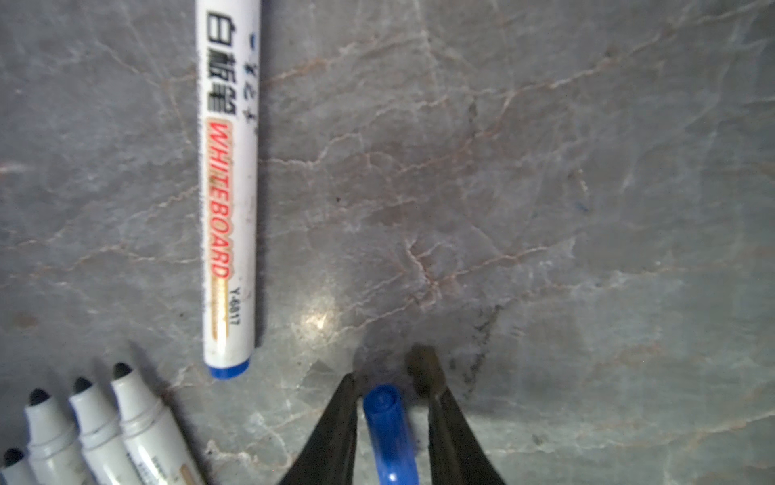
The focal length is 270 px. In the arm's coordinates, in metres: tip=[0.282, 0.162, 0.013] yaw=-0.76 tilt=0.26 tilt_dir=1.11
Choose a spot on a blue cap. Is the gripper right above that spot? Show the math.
Blue cap: at (383, 408)
Going straight down, the gripper lands at: (389, 388)
Error right in the picture ≈ -0.001 m
Error up in the picture ≈ -0.003 m
Picture right, in the arm's axes = (cos(yaw), sin(yaw)) = (cos(-0.76), sin(-0.76)) = (0.725, -0.689)
Picture up, in the arm's axes = (-sin(yaw), cos(yaw)) = (0.689, 0.725)
Move = error right × picture right + error up × picture up = -0.001 × (0.725, -0.689) + (-0.003) × (0.689, 0.725) = (-0.003, -0.001) m
Target = tip + move = (0.282, 0.162) + (-0.003, -0.001) = (0.279, 0.161) m
Distance to move = √((-0.003)² + (-0.001)²) = 0.003 m
Lined up (within 0.02 m)? 0.003 < 0.02, so yes
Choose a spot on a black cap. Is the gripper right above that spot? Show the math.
Black cap: at (122, 369)
Going straight down, the gripper lands at: (389, 388)
Error right in the picture ≈ -0.094 m
Error up in the picture ≈ 0.006 m
Picture right, in the arm's axes = (cos(yaw), sin(yaw)) = (cos(-0.76), sin(-0.76)) = (0.725, -0.689)
Picture up, in the arm's axes = (-sin(yaw), cos(yaw)) = (0.689, 0.725)
Move = error right × picture right + error up × picture up = -0.094 × (0.725, -0.689) + 0.006 × (0.689, 0.725) = (-0.064, 0.069) m
Target = tip + move = (0.282, 0.162) + (-0.064, 0.069) = (0.218, 0.231) m
Distance to move = √((-0.064)² + 0.069²) = 0.094 m
Lined up (within 0.02 m)? 0.094 ≥ 0.02, so no
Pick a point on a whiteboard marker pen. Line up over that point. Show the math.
Whiteboard marker pen: at (227, 21)
Going straight down, the gripper lands at: (389, 388)
Error right in the picture ≈ -0.036 m
Error up in the picture ≈ 0.101 m
Picture right, in the arm's axes = (cos(yaw), sin(yaw)) = (cos(-0.76), sin(-0.76)) = (0.725, -0.689)
Picture up, in the arm's axes = (-sin(yaw), cos(yaw)) = (0.689, 0.725)
Move = error right × picture right + error up × picture up = -0.036 × (0.725, -0.689) + 0.101 × (0.689, 0.725) = (0.043, 0.098) m
Target = tip + move = (0.282, 0.162) + (0.043, 0.098) = (0.325, 0.260) m
Distance to move = √(0.043² + 0.098²) = 0.107 m
Lined up before the move (within 0.02 m)? 0.107 ≥ 0.02, so no
